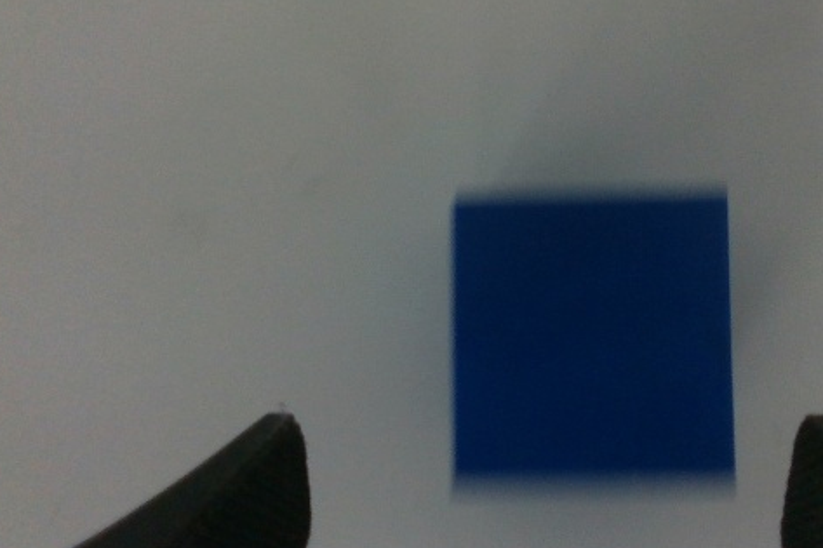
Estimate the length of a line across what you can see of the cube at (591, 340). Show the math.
Real span ≈ 4.8 cm
Endpoints: (452, 341), (729, 340)
Apparent span = √((729 - 452)² + (341 - 340)²) = 277 px
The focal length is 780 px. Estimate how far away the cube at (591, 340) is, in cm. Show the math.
Depth = focal length × real span / apparent span = 780 × 4.8 / 277 = 13.5 cm
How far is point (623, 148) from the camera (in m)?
0.187
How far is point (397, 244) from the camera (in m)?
0.189
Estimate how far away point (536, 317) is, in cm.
13.7
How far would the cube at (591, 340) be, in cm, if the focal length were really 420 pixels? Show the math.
Depth = focal length × real span / apparent span = 420 × 4.8 / 277 = 7.3 cm
